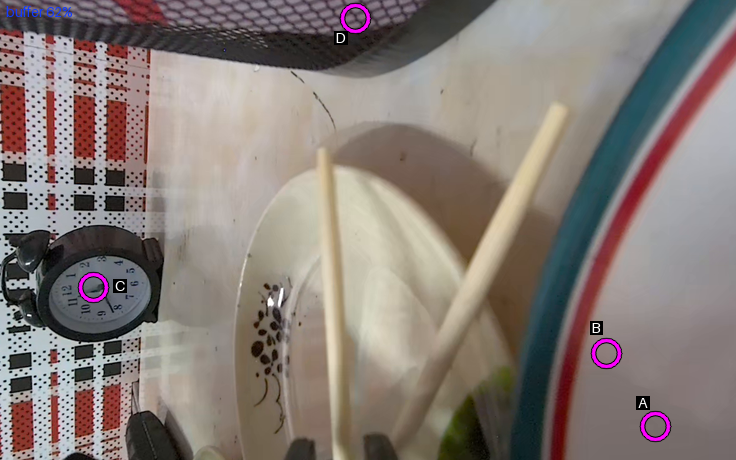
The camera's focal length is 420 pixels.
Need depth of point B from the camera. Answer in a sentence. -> The camera is 70 mm from point B.
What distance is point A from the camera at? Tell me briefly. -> Around 68 mm.
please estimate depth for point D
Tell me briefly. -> Looks like 113 mm.
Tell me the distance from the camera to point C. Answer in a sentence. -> I'd say 381 mm.
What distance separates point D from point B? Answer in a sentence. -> They're about 93 mm apart.
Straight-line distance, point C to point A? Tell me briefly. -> Best guess: 440 mm.
